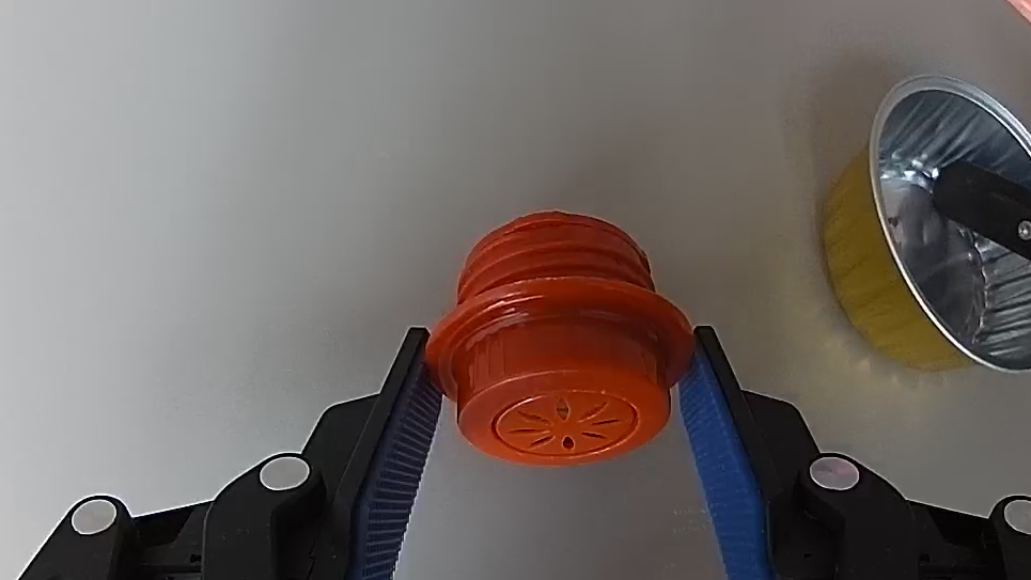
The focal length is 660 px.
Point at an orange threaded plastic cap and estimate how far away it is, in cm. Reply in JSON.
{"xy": [558, 351], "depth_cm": 9.4}
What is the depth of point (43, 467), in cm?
9.6
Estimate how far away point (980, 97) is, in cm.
16.8
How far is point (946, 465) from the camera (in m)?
0.152
